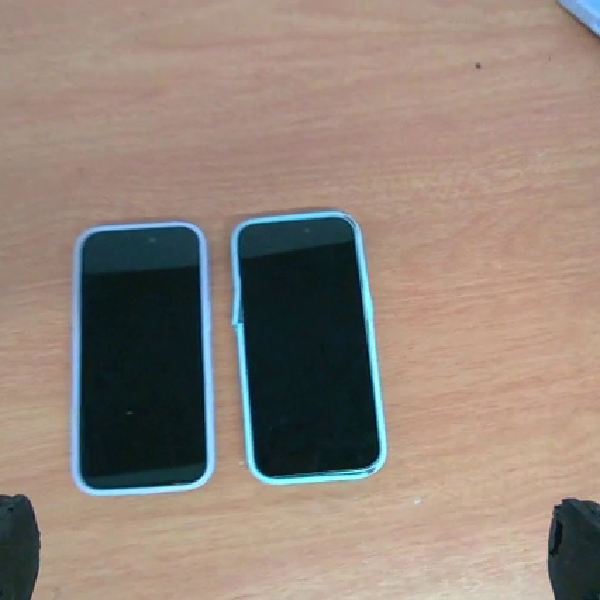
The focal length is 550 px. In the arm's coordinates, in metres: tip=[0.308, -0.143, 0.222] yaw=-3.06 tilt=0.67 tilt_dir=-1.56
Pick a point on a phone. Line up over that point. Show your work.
Phone: at (142, 365)
Spot straight below the gripper: (274, 478)
Offset right in the image ≈ -0.074 m
Offset up in the image ≈ 0.060 m
Image right, in the arm's axes = (cos(yaw), sin(yaw)) = (cos(-3.06), sin(-3.06)) = (-0.997, -0.082)
Image up, in the arm's axes = (-sin(yaw), cos(yaw)) = (0.082, -0.997)
Move = offset right × image right + offset up × image up = -0.074 × (-0.997, -0.082) + 0.060 × (0.082, -0.997) = (0.079, -0.054) m
New position = tip + move = (0.308, -0.143) + (0.079, -0.054) = (0.387, -0.197) m
Length of the move = √(0.079² + (-0.054)²) = 0.096 m
Already lined up (within 0.02 m)? 0.096 ≥ 0.02, so no
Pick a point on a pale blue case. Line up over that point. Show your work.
Pale blue case: at (317, 214)
Spot straight below the gripper: (274, 478)
Offset right in the image ≈ 0.021 m
Offset up in the image ≈ 0.152 m
Image right, in the arm's axes = (cos(yaw), sin(yaw)) = (cos(-3.06), sin(-3.06)) = (-0.997, -0.082)
Image up, in the arm's axes = (-sin(yaw), cos(yaw)) = (0.082, -0.997)
Move = offset right × image right + offset up × image up = 0.021 × (-0.997, -0.082) + 0.152 × (0.082, -0.997) = (-0.008, -0.153) m
New position = tip + move = (0.308, -0.143) + (-0.008, -0.153) = (0.300, -0.296) m
Length of the move = √((-0.008)² + (-0.153)²) = 0.153 m
Already lined up (within 0.02 m)? 0.153 ≥ 0.02, so no
